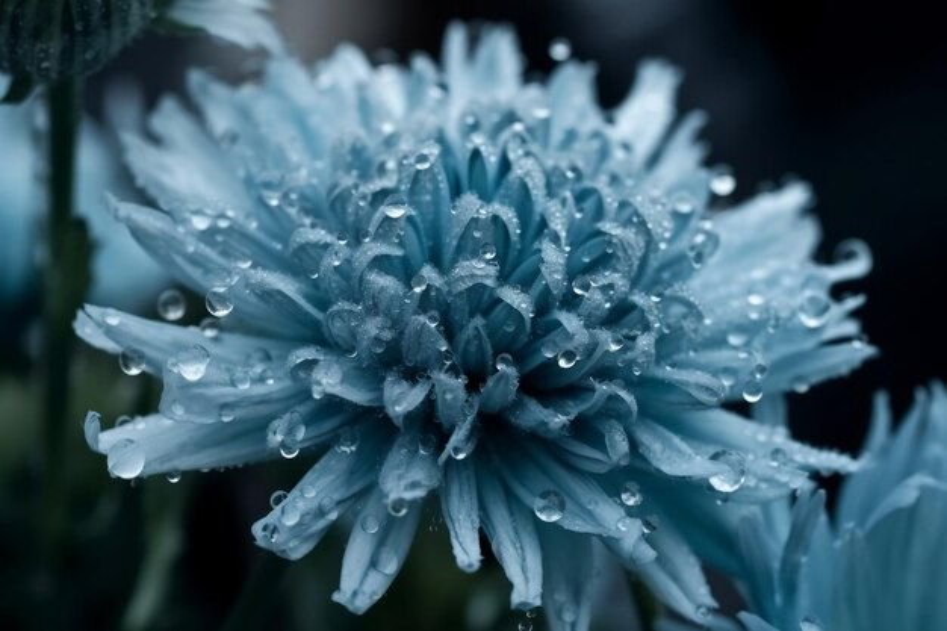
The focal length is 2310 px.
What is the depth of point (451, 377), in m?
0.18
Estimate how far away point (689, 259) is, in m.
0.19
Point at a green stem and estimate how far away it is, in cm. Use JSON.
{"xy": [59, 297], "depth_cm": 19.6}
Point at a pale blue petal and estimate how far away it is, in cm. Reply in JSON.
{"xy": [374, 553], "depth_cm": 17.3}
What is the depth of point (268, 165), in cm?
19.6
